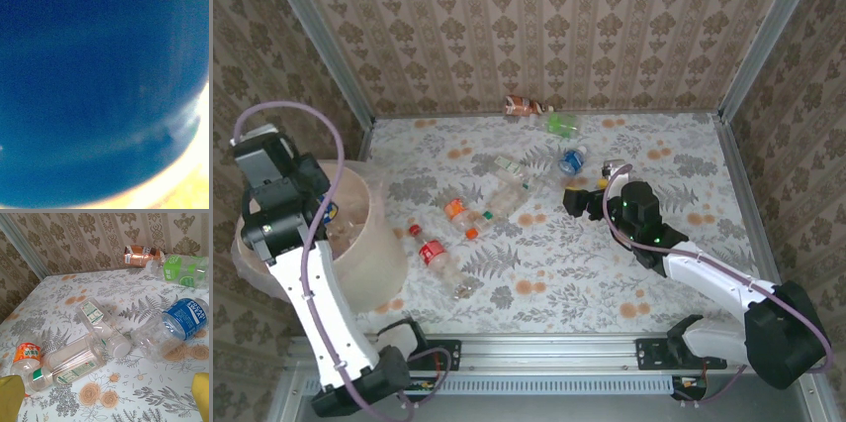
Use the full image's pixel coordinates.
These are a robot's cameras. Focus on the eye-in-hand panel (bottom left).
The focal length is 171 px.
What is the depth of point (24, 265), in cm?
76.5
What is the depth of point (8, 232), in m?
0.686
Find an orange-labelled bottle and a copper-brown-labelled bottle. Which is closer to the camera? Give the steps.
Orange-labelled bottle: pixel (28, 354), depth ≈ 38.0 cm
Copper-brown-labelled bottle: pixel (141, 255), depth ≈ 47.9 cm
Compare the depths: 38.0 < 47.9
Closer to the camera: orange-labelled bottle
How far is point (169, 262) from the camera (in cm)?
39.0
